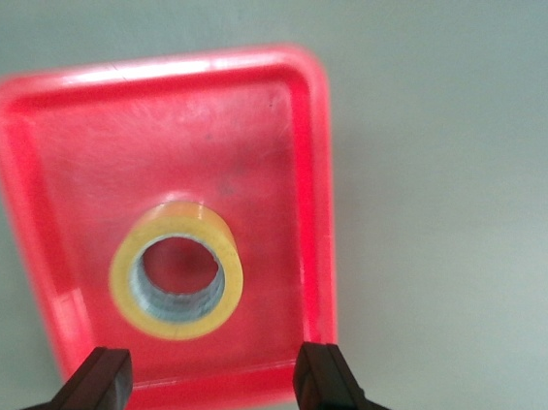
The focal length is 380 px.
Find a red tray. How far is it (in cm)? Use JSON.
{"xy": [94, 144], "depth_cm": 31.6}
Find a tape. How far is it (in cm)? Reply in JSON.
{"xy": [167, 315], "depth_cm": 33.5}
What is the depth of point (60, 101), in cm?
29.8
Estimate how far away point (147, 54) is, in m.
0.297
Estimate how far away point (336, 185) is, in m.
0.348
